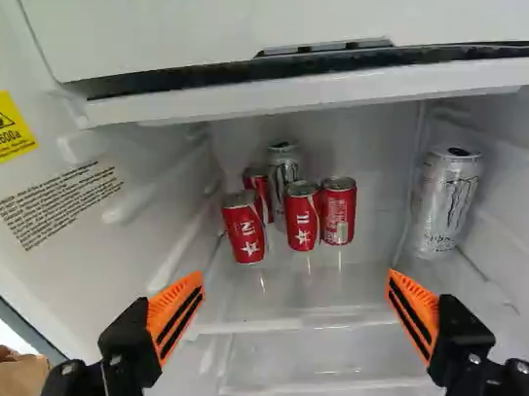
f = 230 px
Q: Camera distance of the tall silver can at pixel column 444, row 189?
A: The range from the camera to the tall silver can at pixel column 444, row 189 is 0.284 m.
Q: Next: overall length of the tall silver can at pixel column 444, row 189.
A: The real-world length of the tall silver can at pixel column 444, row 189 comes to approximately 0.156 m.
